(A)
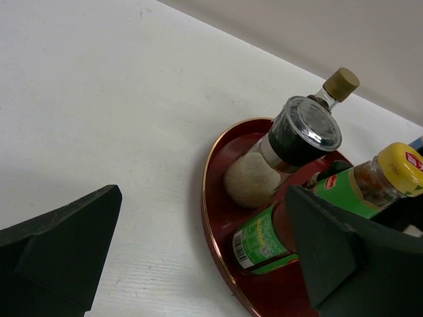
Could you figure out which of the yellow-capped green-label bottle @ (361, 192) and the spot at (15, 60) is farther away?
Looks like the spot at (15, 60).

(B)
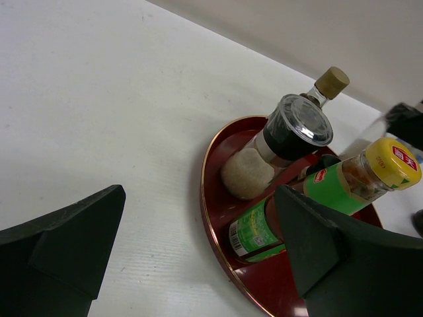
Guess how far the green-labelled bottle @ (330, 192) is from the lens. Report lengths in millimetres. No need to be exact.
Looks like 179 mm.

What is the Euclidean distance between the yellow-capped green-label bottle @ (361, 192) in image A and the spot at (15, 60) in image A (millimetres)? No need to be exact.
Around 370 mm.

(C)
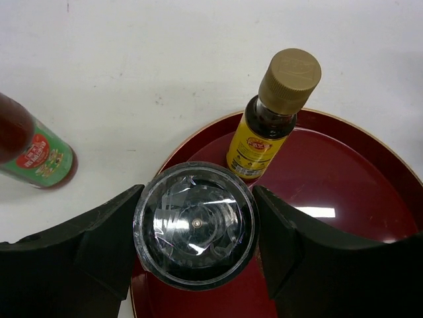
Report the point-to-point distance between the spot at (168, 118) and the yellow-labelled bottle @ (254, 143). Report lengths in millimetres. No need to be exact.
I'd say 137 mm.

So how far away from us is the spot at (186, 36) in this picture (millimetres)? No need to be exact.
The camera is 335 mm from the spot at (186, 36).

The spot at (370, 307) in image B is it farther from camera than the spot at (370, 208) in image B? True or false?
False.

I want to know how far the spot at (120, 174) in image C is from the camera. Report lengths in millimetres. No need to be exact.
About 272 mm.

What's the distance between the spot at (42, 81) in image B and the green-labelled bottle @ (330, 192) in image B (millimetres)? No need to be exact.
Roughly 328 mm in a straight line.

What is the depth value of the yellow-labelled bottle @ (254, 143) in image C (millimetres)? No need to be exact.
The camera is 189 mm from the yellow-labelled bottle @ (254, 143) in image C.

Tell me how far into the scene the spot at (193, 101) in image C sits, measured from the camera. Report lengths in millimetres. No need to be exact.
About 305 mm from the camera.

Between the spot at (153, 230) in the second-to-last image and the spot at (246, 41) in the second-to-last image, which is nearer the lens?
The closer one is the spot at (153, 230) in the second-to-last image.

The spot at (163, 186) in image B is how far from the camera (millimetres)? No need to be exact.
Somewhere near 297 mm.

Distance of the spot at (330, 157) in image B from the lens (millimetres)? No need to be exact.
Maybe 274 mm.

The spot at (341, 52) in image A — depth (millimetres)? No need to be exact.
Roughly 612 mm from the viewpoint.

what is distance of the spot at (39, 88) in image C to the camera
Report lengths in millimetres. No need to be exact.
It's about 300 mm away.

